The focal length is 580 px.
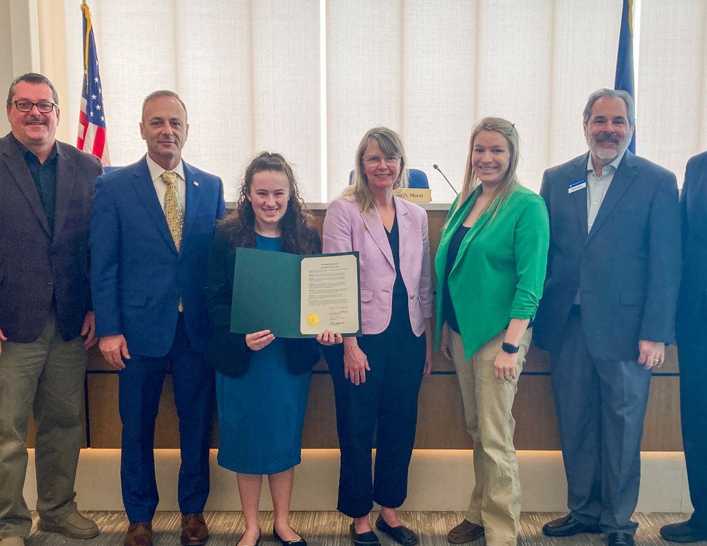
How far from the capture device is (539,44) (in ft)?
14.3

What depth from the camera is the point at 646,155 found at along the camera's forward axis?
4443mm

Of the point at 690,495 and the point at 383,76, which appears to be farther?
the point at 383,76

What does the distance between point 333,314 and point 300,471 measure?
0.92m

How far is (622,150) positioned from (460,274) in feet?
2.45

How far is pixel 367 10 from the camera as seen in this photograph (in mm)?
4356

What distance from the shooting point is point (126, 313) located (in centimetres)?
208

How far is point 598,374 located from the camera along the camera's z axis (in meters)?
2.09

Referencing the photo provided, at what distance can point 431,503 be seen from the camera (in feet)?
8.13

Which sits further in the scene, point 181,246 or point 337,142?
point 337,142

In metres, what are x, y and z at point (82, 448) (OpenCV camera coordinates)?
(-1.17, 0.77, 2.55)

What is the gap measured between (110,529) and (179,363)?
2.69ft

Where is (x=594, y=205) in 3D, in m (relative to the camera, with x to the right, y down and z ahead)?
(0.88, -0.24, 2.09)

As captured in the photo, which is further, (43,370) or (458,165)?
(458,165)

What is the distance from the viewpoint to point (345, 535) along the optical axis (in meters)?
2.27

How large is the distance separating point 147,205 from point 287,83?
2601 mm

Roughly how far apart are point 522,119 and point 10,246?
11.7 feet

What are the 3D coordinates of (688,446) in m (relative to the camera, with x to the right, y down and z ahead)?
(1.29, 0.67, 2.16)

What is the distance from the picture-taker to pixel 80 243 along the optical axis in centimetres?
218

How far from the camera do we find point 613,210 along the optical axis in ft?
6.63

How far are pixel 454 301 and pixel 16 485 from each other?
5.72ft
